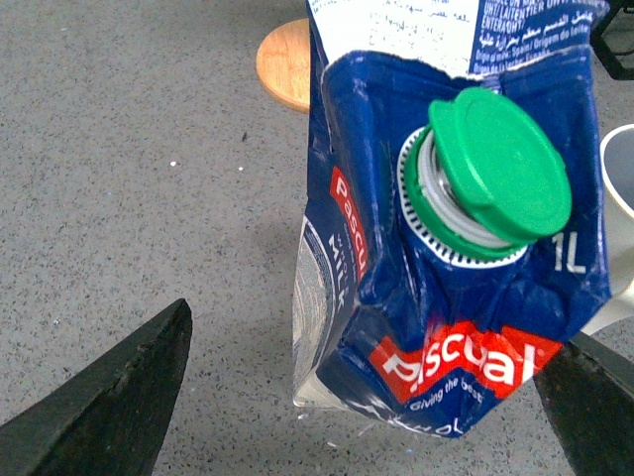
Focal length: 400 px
- Tell me the distance from the camera to the cup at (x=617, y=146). I need it in mm. A rough figure will do. Number only.
= 226
- how far left-right is the cup relative to the hand
I need it in mm. A rough figure will do. Number only. Count left as positive.
= -164
